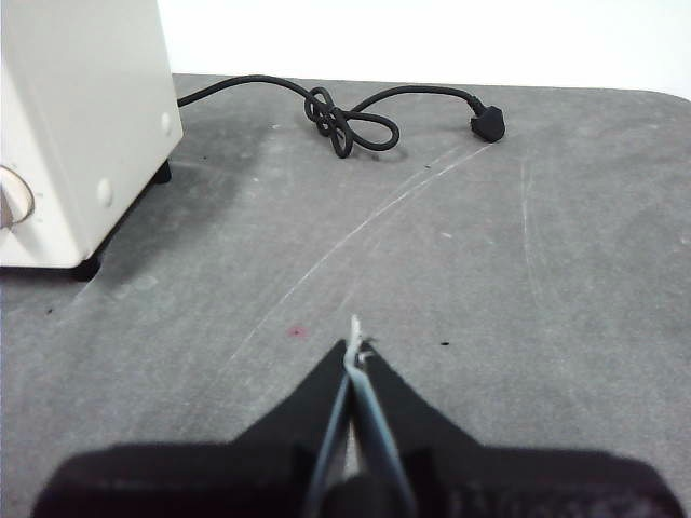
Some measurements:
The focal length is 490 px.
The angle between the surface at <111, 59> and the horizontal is 90°.
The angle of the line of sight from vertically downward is 54°.
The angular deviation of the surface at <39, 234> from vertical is 1°.
